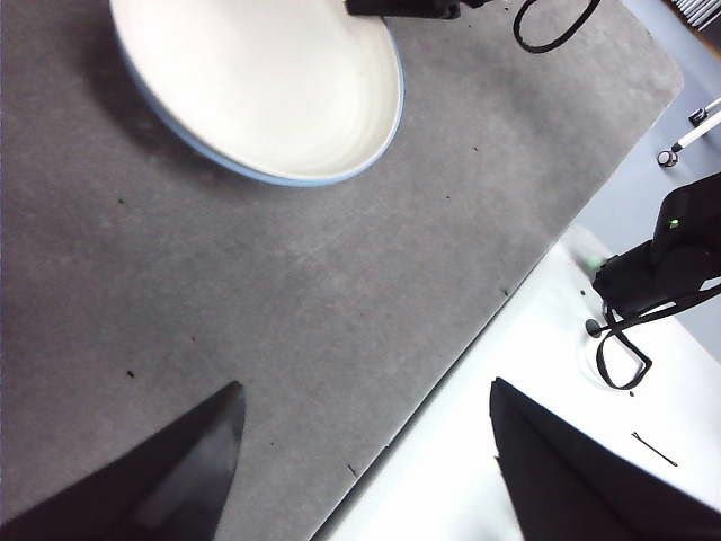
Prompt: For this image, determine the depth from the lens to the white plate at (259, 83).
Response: about 438 millimetres

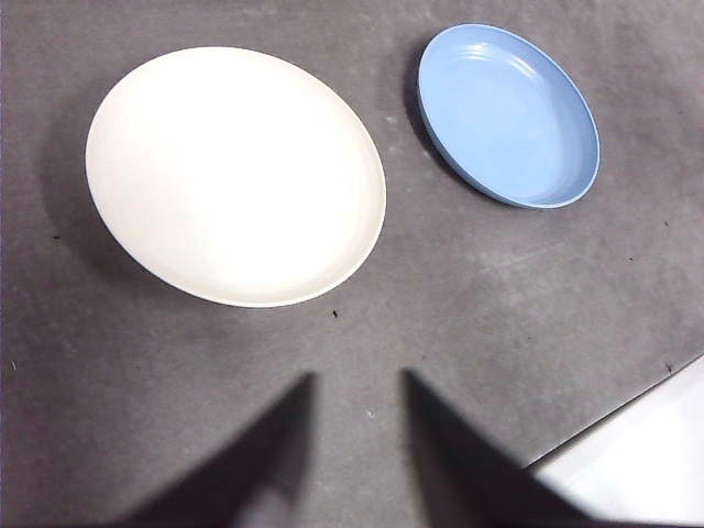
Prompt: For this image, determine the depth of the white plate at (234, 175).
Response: about 362 millimetres

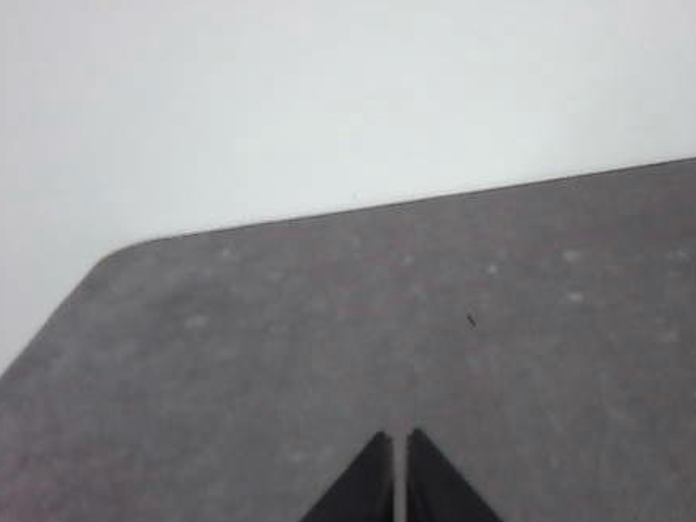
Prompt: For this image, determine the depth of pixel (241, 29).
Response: about 686 millimetres

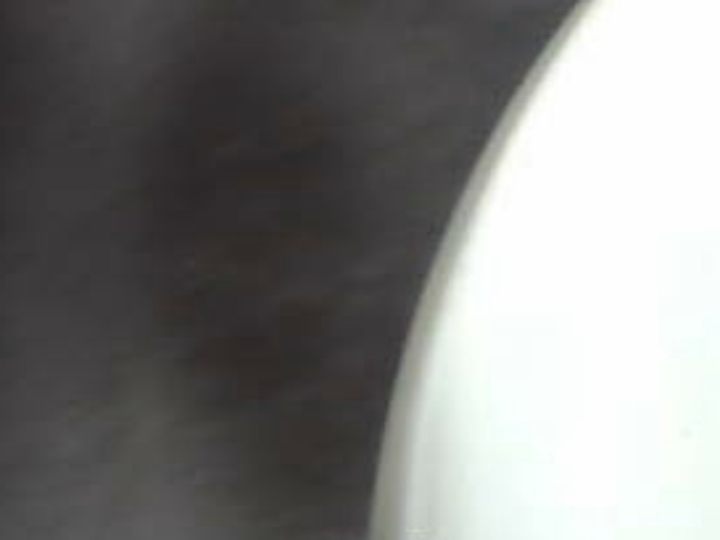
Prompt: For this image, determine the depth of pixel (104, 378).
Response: about 260 millimetres

